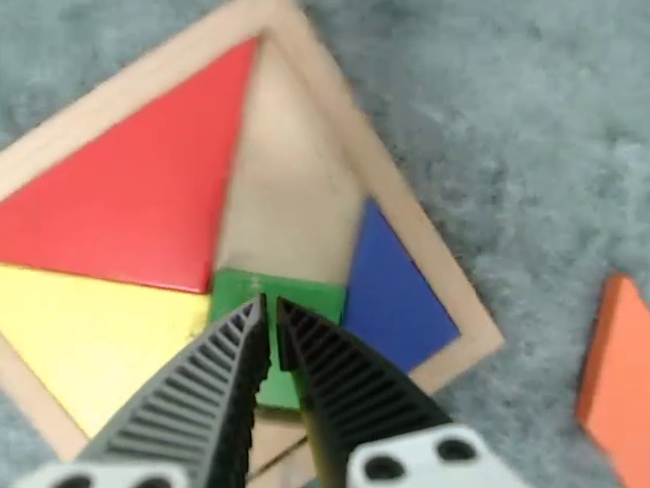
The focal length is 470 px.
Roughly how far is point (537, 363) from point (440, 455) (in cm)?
8.9

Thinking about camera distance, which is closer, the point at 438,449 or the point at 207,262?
the point at 438,449

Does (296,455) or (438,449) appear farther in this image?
(296,455)

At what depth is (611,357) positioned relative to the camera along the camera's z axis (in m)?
0.141

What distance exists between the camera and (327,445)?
83 millimetres

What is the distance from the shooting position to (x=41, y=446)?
137mm

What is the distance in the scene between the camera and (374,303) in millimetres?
133

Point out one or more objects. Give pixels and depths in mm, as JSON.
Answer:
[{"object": "dark blue triangle", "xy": [393, 298], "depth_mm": 133}, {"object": "square wooden tray", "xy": [397, 203], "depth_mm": 132}, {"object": "large red triangle", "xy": [137, 192], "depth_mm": 125}, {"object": "yellow triangle", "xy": [84, 339], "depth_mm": 126}]

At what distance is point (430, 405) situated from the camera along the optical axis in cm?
8.6

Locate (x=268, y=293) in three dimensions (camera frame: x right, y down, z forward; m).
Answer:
(-0.016, 0.013, 0.128)

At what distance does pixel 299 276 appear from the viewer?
0.137 metres

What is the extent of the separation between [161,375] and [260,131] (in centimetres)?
7.2

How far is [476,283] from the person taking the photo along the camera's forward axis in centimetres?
14.4

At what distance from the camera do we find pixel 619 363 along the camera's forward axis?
14.1cm

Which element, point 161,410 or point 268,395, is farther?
point 268,395

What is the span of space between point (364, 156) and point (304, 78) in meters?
0.027

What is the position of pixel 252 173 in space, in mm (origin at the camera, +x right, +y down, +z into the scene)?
(-21, -20, 134)

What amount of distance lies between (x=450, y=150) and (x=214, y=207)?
7.1 cm
